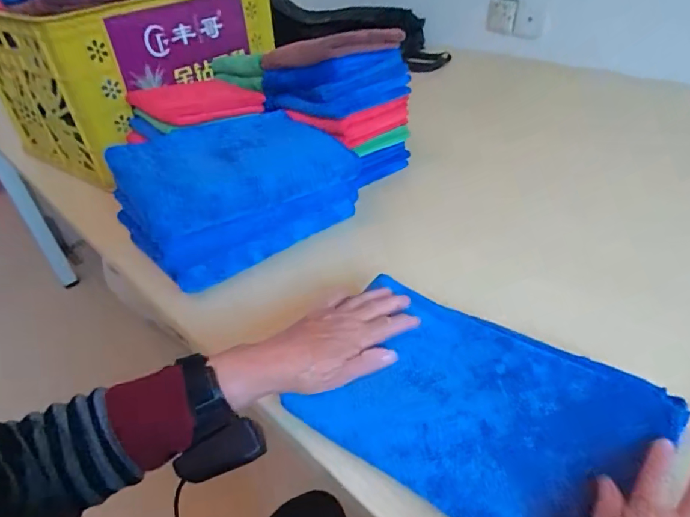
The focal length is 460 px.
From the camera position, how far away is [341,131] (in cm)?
72.2

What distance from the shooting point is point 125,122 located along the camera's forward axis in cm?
82.7

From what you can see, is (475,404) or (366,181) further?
(366,181)

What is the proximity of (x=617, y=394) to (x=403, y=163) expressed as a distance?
0.557 m

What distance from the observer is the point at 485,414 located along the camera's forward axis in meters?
0.384

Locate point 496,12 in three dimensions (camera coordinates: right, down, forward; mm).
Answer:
(450, -728, 1361)

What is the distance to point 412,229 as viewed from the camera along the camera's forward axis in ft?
2.843

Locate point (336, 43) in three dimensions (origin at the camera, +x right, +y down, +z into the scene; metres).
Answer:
(-0.012, -0.318, 0.678)

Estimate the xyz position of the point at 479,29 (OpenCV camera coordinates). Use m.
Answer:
(0.423, -0.723, 1.446)

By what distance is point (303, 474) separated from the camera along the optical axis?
2.279ft

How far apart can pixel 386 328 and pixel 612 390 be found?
19.9cm

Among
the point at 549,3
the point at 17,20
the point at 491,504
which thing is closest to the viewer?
the point at 491,504

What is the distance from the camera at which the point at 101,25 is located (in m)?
0.715

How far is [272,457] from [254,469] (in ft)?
0.101

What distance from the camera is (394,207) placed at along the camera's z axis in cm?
84.7

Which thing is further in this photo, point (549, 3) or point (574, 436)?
point (549, 3)

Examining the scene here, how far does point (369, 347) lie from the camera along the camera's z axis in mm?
426

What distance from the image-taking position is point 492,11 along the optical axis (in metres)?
1.355

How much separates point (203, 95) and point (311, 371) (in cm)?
62.8

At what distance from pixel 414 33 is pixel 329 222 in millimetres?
1073

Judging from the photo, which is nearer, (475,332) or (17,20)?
(475,332)

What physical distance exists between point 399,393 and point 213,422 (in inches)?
6.18

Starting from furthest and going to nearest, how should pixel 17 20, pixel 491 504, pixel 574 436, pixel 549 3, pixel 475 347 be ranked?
1. pixel 549 3
2. pixel 17 20
3. pixel 475 347
4. pixel 574 436
5. pixel 491 504
